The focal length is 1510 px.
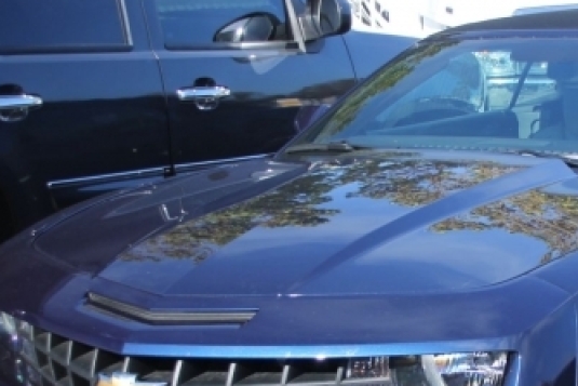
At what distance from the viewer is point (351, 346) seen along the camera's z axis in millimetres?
3290

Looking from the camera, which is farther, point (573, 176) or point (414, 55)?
point (414, 55)

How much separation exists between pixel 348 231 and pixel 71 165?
6.55ft

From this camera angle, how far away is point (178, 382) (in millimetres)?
3420

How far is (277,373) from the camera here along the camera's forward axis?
11.1 ft

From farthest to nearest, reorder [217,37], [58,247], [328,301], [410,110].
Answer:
[217,37] > [410,110] > [58,247] > [328,301]

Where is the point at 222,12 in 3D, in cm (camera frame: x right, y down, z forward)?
(-27, -75, 644)

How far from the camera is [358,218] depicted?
4.00 meters

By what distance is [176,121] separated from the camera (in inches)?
237

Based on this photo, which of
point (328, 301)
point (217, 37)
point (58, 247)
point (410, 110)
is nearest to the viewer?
point (328, 301)

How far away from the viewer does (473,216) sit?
3942 mm

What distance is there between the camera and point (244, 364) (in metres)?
3.39

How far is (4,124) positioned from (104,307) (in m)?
1.89

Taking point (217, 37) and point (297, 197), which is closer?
point (297, 197)

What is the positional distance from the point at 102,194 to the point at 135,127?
0.30m

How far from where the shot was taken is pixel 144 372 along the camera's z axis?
3494 millimetres

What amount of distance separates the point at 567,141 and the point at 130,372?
1.77m

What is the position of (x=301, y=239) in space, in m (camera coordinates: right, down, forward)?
(0.03, 0.12, 3.87)

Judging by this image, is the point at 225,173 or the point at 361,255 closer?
the point at 361,255

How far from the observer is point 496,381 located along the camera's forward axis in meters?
3.24

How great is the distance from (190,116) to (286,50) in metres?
0.69

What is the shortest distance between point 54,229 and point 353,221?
95 cm

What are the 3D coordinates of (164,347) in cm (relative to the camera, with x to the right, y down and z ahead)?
(-28, 35, 344)
